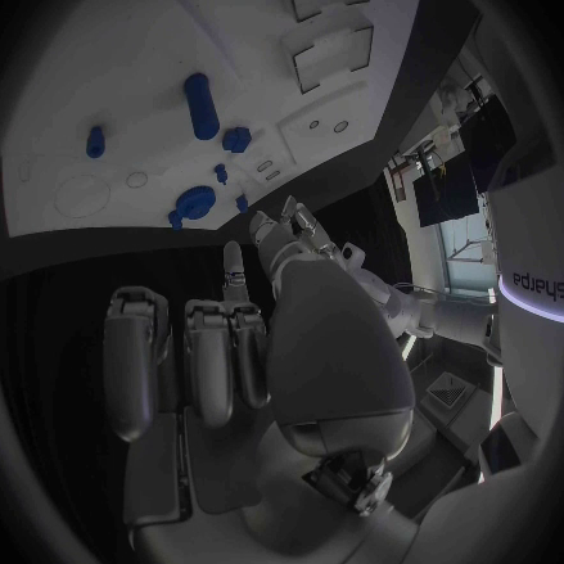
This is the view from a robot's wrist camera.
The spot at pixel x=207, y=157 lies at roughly 0.168 meters from the camera.
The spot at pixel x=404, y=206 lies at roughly 2.894 meters from the camera.
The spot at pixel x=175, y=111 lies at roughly 0.087 meters from the camera.
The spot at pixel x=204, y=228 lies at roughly 0.358 meters from the camera.
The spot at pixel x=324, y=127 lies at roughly 0.195 meters from the camera.
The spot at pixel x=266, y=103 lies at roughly 0.136 meters from the camera.
